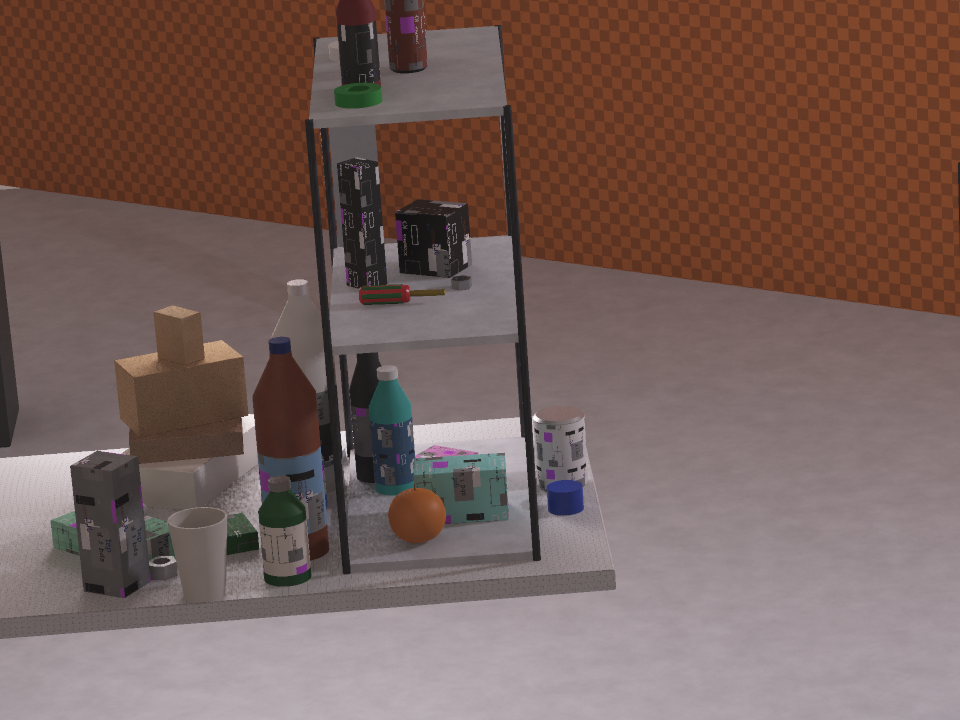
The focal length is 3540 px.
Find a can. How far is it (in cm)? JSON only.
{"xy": [560, 445], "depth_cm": 507.1}
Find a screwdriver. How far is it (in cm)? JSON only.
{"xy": [392, 294], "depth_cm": 490.4}
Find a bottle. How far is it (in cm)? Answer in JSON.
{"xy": [291, 438], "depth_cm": 485.0}
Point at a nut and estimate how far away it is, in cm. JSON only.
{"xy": [163, 567], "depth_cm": 487.1}
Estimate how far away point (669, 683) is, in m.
6.064
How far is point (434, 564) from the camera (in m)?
4.857
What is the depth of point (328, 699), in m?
6.095
